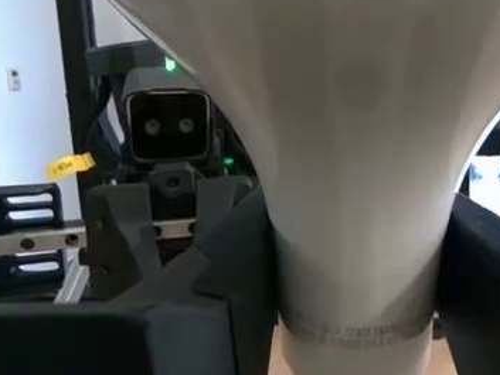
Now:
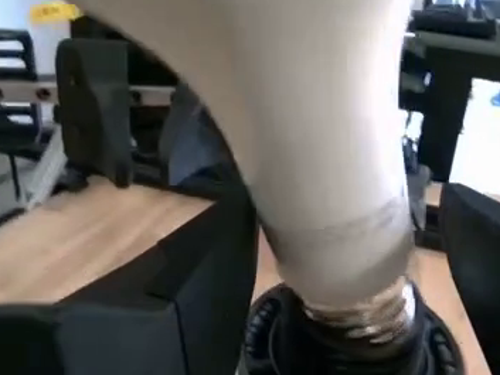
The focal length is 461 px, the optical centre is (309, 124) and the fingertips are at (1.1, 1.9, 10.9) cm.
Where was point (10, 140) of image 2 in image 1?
[40, 288]
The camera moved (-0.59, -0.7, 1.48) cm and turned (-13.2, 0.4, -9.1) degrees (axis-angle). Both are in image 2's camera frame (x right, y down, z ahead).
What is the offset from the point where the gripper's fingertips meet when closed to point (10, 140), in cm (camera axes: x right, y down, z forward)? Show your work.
In image 1: (40, 288)
Lens distortion: too large to triangulate
Depth by eye ≈ 22.7 cm
Right of the camera ≈ -14.9 cm
Down from the camera ≈ 0.8 cm
Offset = (right, down, depth) - fingertips = (-14.9, 0.8, 22.7) - (1.1, 1.9, 10.9) = (-16.0, -1.1, 11.8) cm
Is that point where the fingertips would close? no
